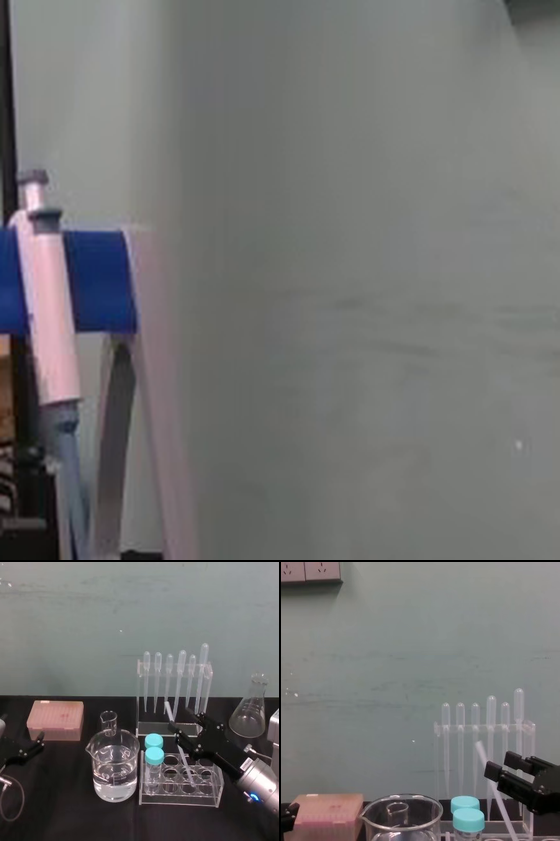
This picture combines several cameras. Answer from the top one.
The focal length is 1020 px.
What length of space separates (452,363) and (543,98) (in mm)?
263

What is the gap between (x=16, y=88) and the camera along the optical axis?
1.93 meters

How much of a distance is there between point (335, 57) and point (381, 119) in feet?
0.34

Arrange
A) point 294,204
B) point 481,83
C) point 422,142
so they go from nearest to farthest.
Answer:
point 481,83 < point 422,142 < point 294,204

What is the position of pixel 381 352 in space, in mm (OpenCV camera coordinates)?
(108, 78, 1067)

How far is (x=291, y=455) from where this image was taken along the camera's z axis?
122.2 centimetres

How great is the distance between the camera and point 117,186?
5.254 ft

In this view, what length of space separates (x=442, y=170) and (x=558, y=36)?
17.7 cm

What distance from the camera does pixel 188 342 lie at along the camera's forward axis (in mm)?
1431

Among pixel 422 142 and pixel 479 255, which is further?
pixel 422 142

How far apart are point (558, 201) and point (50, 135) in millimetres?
1156

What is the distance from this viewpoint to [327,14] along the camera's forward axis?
3.707 ft

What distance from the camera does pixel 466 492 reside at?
0.96 meters

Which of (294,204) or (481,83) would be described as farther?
(294,204)

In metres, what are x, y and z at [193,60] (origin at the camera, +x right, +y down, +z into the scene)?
(-0.105, -0.280, 1.387)

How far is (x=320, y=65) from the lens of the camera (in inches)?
44.99

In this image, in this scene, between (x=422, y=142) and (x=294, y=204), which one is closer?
(x=422, y=142)

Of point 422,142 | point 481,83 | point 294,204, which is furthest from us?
point 294,204

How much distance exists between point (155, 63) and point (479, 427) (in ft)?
2.55

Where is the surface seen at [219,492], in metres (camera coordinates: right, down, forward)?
(-0.080, 0.288, 1.377)

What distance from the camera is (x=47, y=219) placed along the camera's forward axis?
2.126 ft

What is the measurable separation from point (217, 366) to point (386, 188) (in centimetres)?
42.6

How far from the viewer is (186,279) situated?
1.43 meters
